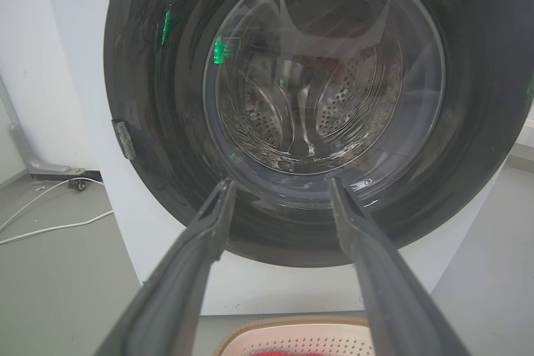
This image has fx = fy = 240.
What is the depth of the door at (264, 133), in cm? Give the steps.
Real size: about 49.1 cm
Endpoints: (115, 133), (518, 133)
Apparent size = 518 - 115 = 403 px
Depth = focal length * real size / apparent size = 240 * 49.1 / 403 = 29.2 cm
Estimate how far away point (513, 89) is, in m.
0.27
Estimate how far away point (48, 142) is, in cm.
91.3
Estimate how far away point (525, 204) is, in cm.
100.7
